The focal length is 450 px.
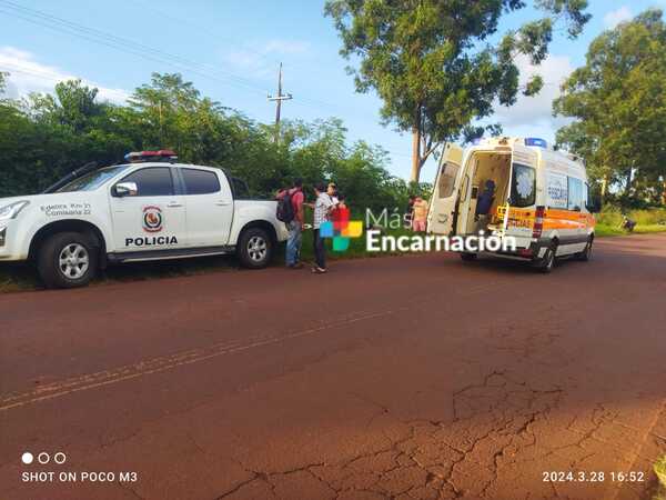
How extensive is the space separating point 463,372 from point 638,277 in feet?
27.8

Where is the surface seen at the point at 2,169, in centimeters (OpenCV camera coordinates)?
(-649, -158, 886)

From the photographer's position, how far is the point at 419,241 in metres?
14.2

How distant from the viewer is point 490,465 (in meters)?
2.71

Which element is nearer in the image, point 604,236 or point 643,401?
point 643,401

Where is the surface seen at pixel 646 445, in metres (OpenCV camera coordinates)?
(2.09, 1.30, 3.01)

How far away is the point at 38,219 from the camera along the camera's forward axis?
6148mm

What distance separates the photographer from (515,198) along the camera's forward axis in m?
9.23

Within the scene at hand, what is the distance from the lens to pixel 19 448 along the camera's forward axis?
2.63 metres

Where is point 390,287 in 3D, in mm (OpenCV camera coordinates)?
(973, 633, 7676)

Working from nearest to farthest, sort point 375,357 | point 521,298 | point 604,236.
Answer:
point 375,357 < point 521,298 < point 604,236

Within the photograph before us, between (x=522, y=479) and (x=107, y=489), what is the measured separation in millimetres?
2264

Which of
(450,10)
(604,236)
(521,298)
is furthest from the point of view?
(604,236)

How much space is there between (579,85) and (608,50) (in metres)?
3.31

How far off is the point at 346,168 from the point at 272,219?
22.4 ft

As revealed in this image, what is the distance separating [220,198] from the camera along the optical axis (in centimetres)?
815

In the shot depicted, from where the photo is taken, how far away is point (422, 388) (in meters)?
3.69

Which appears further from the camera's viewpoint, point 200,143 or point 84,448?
point 200,143

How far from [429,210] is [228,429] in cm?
821

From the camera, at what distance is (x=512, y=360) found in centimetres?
445

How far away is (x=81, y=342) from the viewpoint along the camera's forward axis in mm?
4348

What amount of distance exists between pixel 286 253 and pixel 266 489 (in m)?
7.01
